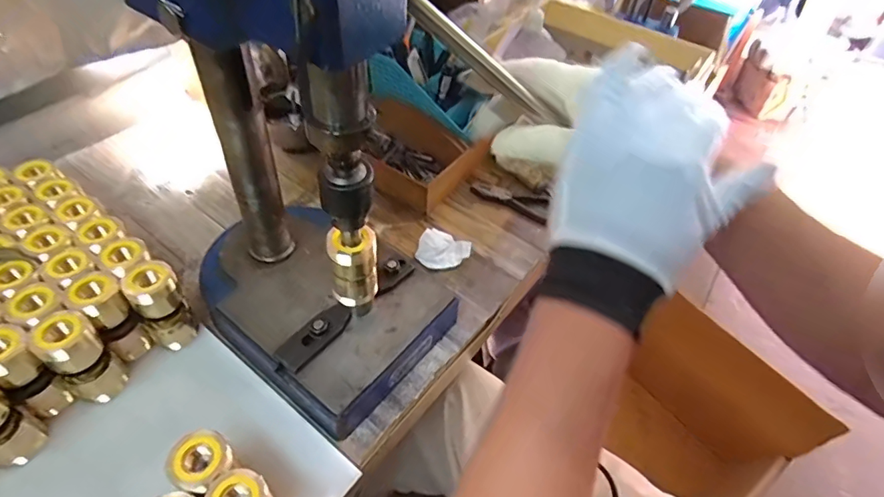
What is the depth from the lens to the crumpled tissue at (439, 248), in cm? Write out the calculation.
Edge pixels: (419, 238), (469, 257)
Real size parallel to the image plane: about 6.4 cm
Size in the image = sqrt((469 - 419)^2 + (257 - 238)^2) = 53 px
Focal length: about 490 px
Distance = focal length * real size / size in the image = 490 * 6.4 / 53 = 59.2 cm
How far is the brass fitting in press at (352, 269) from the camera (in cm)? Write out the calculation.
Edge pixels: (359, 229), (361, 309)
Real size parallel to the image plane: about 7.4 cm
Size in the image = sqrt((361 - 359)^2 + (309 - 229)^2) = 80 px
Distance = focal length * real size / size in the image = 490 * 7.4 / 80 = 45.3 cm
